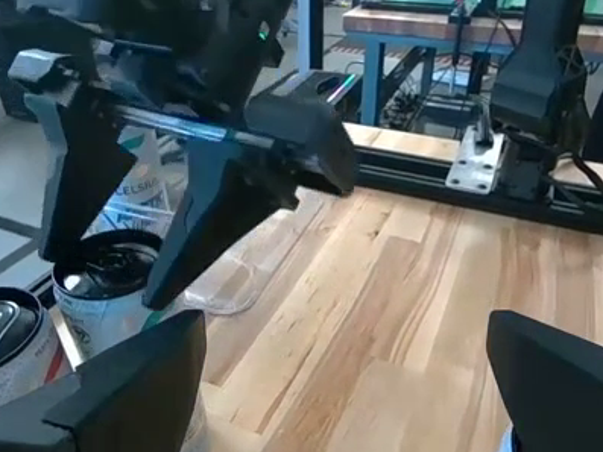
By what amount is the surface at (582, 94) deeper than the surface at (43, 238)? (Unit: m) About 0.219 meters
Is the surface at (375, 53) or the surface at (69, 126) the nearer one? The surface at (69, 126)
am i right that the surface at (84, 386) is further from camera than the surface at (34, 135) No
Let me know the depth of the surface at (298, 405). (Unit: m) About 0.346 meters
